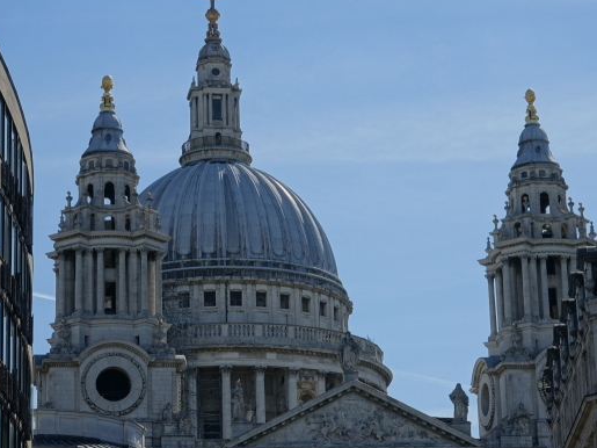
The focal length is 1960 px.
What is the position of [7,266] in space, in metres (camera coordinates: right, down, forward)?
(-7.77, 1.13, 52.47)

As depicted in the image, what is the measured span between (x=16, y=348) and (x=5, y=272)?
4031mm

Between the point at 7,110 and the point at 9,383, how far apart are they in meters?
7.35

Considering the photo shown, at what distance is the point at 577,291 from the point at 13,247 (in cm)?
3008

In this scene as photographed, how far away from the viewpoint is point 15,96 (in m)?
54.8

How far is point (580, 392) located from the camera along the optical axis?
76018 millimetres

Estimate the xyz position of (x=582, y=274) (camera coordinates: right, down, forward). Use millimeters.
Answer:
(11100, 1971, 76506)

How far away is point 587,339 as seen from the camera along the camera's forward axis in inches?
2848

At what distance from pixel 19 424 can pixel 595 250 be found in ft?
97.6

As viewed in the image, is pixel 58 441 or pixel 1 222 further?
pixel 58 441

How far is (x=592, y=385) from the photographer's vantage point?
71.1 metres

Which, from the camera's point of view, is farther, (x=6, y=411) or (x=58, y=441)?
(x=58, y=441)

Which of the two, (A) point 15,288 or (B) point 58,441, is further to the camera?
(B) point 58,441

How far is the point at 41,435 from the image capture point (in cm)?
7576

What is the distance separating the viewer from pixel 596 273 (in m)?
74.3

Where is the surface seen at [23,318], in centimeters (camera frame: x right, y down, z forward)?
(-798, 274, 5704)

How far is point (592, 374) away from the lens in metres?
71.3

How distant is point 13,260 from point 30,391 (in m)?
9.18

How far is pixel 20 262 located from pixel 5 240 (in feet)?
12.4

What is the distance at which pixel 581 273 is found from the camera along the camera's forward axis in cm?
7707

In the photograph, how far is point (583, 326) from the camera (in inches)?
2872
